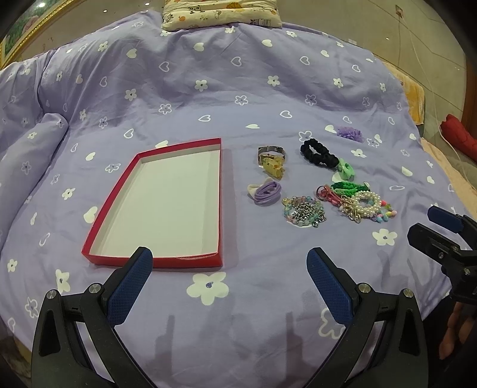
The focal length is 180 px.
<question>Considering the gripper fingers open to 0.04 m, is the lilac scrunchie at 267,193 too wide to fit between them? Reply YES or NO.</question>
<answer>NO.</answer>
<question>Tell me the move, in the camera's own directions (left/right, up/down, forward/back), that brings the black scrunchie at 323,156 to where the lilac scrunchie at 267,193 is. [meters]</question>
<answer>0.127 m to the left, 0.073 m down, 0.041 m back.</answer>
